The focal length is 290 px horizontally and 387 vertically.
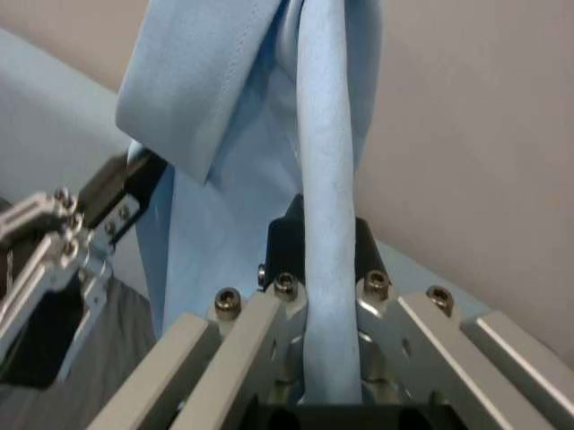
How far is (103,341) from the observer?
28.22 inches

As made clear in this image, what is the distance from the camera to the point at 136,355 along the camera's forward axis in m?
0.718

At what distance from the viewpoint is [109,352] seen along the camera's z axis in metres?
0.705

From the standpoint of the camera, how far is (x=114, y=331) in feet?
2.428

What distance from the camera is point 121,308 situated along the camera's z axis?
30.93 inches

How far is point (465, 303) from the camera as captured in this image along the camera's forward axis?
567mm

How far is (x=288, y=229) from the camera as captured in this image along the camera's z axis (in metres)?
0.118

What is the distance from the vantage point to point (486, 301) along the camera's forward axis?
0.585 m
